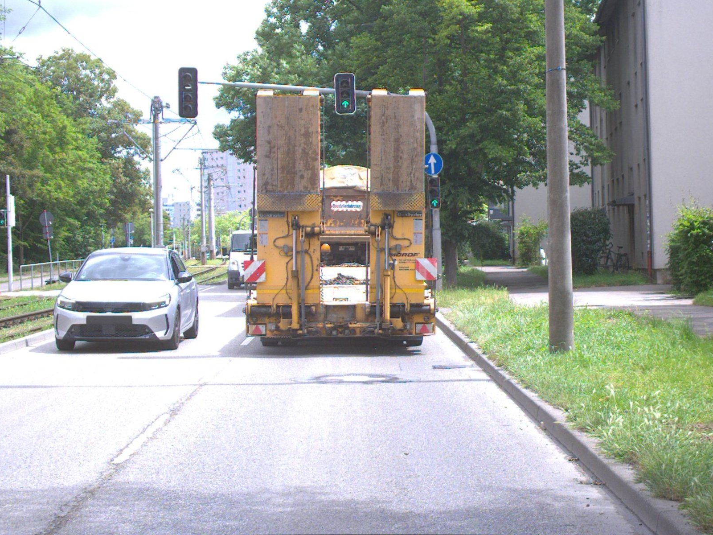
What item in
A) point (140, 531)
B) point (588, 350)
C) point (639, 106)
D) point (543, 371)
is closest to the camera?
point (140, 531)

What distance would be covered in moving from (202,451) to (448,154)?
96.8ft

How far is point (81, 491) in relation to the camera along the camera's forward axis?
30.4 ft

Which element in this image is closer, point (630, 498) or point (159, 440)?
point (630, 498)

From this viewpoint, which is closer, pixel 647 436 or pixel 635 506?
pixel 635 506

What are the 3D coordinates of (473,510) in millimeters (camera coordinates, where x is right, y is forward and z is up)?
(676, 8868, -1402)

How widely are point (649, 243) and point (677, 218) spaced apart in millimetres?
7863

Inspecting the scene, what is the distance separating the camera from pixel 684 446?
31.1 ft

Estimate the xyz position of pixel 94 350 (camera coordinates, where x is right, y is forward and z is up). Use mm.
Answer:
(-3689, 21543, -1158)

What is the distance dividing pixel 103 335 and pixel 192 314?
1.38 metres

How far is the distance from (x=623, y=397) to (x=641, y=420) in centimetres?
115

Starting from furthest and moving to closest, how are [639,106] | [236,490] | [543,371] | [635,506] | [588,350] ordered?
[639,106] → [588,350] → [543,371] → [236,490] → [635,506]

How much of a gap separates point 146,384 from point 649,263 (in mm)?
35312

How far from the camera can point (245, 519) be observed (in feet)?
27.0

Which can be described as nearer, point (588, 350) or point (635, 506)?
point (635, 506)

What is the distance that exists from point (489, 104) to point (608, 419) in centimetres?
3018

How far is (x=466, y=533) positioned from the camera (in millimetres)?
8081

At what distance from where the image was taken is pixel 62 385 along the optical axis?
16.2 meters

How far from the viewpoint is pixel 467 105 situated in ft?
134

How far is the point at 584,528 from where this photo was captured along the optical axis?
319 inches

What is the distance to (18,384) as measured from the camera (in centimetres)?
1640

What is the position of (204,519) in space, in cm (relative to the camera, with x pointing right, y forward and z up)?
(-83, 838, -137)

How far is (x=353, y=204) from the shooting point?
30836mm
